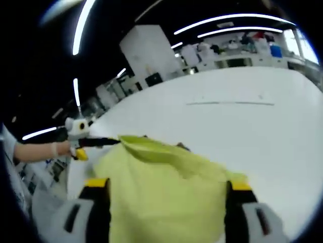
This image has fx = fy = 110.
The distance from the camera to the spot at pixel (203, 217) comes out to 8 cm.
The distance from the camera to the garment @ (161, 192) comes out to 13 cm.
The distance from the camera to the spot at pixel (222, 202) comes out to 9 cm.
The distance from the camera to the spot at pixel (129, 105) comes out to 82 cm.
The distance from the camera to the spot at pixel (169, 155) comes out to 18 cm.
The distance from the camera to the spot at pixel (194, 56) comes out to 181 cm.
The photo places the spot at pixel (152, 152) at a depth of 20 cm.
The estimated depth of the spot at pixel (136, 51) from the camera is 226 cm.
